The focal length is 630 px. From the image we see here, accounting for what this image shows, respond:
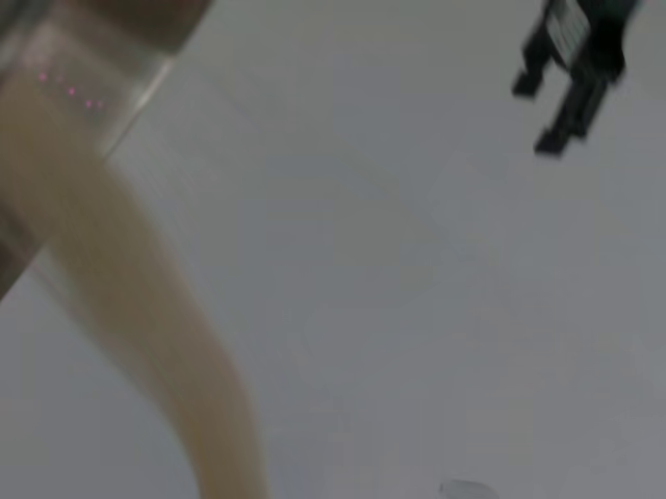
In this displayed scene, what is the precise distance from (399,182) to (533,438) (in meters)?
0.213

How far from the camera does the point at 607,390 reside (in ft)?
1.530

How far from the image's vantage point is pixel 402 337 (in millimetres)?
454

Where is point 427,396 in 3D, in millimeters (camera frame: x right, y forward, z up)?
(61, 441, -102)

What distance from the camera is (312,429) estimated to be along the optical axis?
42.0 centimetres

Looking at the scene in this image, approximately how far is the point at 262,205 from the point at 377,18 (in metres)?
0.194

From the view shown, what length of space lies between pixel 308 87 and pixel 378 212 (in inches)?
4.67

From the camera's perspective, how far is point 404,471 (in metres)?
0.420

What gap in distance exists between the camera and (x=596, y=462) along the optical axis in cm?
44.4

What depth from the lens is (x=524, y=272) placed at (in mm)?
490

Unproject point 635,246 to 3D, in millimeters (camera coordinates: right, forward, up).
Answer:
(233, 503, 3)

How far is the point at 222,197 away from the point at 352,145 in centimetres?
11.3

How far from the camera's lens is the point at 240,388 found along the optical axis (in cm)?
42.7

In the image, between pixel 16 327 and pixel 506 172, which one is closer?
pixel 16 327

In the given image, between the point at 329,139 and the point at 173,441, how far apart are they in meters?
0.251

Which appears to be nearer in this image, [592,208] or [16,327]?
[16,327]

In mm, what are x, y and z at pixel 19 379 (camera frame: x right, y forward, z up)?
(-202, 400, -81)

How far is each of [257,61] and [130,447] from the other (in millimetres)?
303

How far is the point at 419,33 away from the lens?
534 mm

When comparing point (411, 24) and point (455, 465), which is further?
point (411, 24)

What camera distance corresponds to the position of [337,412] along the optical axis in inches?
16.77
